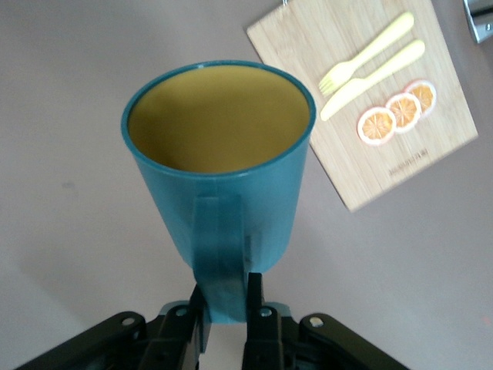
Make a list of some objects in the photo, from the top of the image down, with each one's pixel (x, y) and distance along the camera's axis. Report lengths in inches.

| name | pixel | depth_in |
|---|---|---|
| wooden cutting board | [304, 39] | 16.3 |
| yellow knife | [413, 52] | 16.7 |
| orange slice | [424, 90] | 17.6 |
| orange slice | [406, 107] | 17.8 |
| orange slice | [377, 125] | 18.0 |

